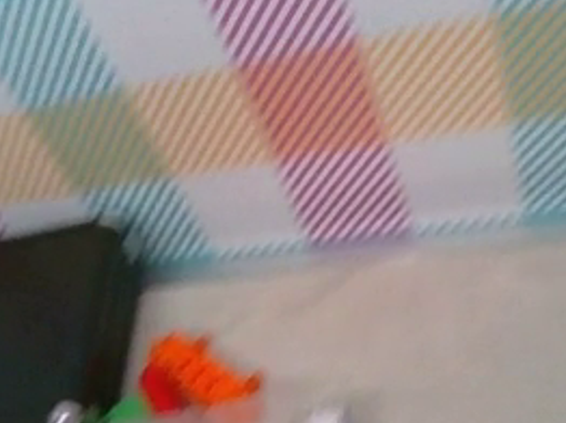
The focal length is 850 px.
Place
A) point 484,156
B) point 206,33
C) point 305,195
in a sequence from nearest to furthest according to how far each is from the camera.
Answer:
point 206,33 < point 484,156 < point 305,195

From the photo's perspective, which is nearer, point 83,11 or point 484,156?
point 83,11

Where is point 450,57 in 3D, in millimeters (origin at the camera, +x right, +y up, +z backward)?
(109, 99, -573)

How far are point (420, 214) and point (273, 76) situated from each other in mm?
167

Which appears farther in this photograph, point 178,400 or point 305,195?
point 305,195

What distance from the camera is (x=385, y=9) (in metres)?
0.556

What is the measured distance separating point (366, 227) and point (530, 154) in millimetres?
144

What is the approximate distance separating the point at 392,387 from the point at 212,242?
228mm

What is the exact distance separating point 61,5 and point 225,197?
193mm

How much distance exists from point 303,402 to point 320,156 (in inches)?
7.31

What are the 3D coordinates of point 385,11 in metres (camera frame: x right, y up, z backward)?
(0.065, 0.124, -0.556)

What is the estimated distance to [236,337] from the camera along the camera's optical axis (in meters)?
0.649

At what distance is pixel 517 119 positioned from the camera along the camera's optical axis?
60.1cm

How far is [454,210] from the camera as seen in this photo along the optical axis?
668 mm

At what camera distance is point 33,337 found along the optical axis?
24.54 inches

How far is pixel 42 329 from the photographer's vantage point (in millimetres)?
628

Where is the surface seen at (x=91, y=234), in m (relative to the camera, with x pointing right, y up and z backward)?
(-0.154, -0.019, -0.687)

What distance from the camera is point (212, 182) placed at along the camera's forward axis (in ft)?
2.238

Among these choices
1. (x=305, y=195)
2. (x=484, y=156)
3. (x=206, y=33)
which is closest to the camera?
(x=206, y=33)

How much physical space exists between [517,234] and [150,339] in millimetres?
299

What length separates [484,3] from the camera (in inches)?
21.40

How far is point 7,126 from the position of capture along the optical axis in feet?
2.196
